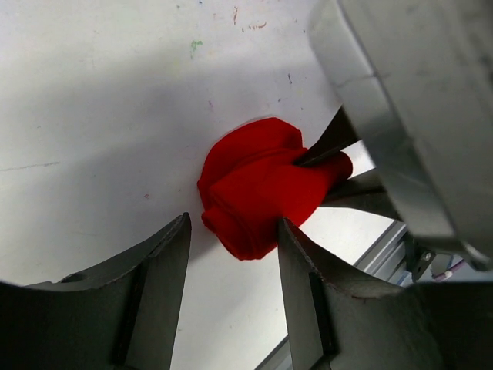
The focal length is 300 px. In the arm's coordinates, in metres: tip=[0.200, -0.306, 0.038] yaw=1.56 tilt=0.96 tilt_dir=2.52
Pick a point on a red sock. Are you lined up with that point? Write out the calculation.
Red sock: pixel (250, 185)
Going straight down, the gripper lands at: (233, 222)
Offset right in the image ≈ 0.010 m
Offset up in the image ≈ 0.018 m
Image right, in the arm's axes = (cos(yaw), sin(yaw)) = (cos(1.56), sin(1.56)) = (0.011, 1.000)
Image up, in the arm's axes = (-sin(yaw), cos(yaw)) = (-1.000, 0.011)
Move = offset right × image right + offset up × image up = 0.010 × (0.011, 1.000) + 0.018 × (-1.000, 0.011) = (-0.018, 0.010) m
Target = tip + move = (0.200, -0.306) + (-0.018, 0.010) = (0.182, -0.296) m
Distance to move = √((-0.018)² + 0.010²) = 0.021 m
Lined up (within 0.02 m)? 0.021 ≥ 0.02, so no
